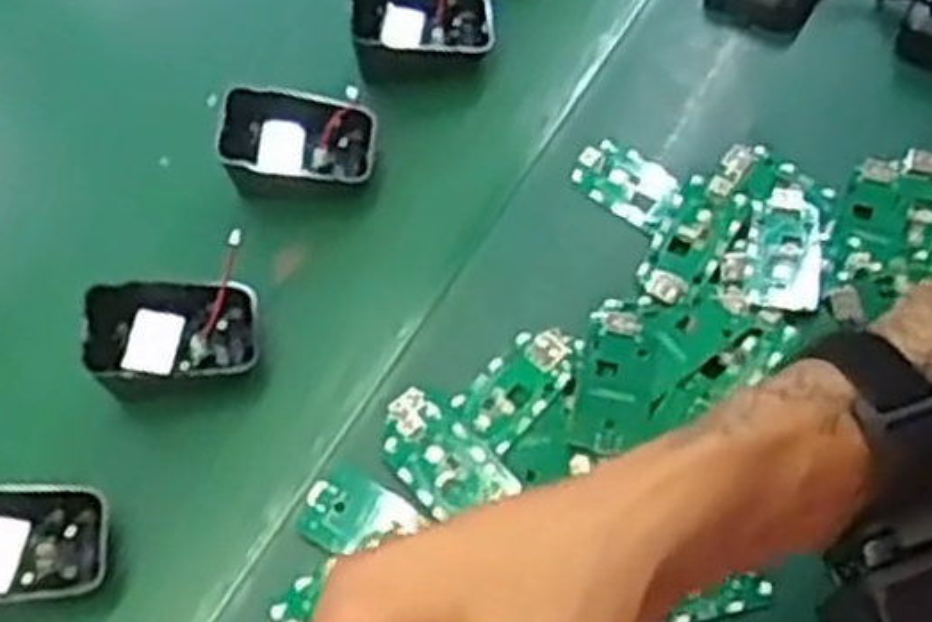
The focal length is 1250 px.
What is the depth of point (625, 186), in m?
0.565
